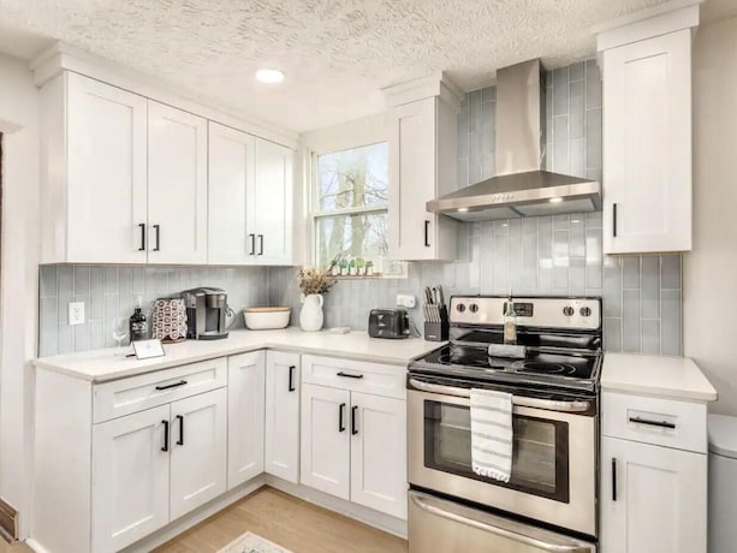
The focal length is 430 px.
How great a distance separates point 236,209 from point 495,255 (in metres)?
1.71

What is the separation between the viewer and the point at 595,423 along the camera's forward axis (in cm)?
163

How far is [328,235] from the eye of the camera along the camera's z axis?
3.36m

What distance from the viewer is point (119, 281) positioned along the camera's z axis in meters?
2.54

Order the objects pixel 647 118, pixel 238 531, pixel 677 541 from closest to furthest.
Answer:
1. pixel 677 541
2. pixel 647 118
3. pixel 238 531

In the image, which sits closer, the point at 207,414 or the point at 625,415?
the point at 625,415

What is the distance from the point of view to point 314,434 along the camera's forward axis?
2419mm

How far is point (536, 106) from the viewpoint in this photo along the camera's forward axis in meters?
2.25

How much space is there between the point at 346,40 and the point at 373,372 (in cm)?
160

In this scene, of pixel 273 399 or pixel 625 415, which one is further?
pixel 273 399

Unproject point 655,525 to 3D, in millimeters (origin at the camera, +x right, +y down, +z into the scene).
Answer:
(1033, 898, 1560)

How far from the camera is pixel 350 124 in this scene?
10.3 ft

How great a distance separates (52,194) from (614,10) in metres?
2.67

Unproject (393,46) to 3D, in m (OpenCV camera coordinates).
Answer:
(0.12, -1.10, 2.06)

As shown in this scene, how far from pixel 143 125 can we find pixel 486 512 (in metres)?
2.54

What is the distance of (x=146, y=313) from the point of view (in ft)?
8.74

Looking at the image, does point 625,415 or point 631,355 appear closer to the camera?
point 625,415

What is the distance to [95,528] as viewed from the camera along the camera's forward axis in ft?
5.99

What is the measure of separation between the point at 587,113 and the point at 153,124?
92.1 inches

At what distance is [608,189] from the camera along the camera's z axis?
1945 millimetres

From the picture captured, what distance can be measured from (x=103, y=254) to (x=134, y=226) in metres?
0.22

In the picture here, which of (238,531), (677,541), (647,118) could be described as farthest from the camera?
(238,531)

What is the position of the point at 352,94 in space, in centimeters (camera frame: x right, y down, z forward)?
(-10, -112, 264)
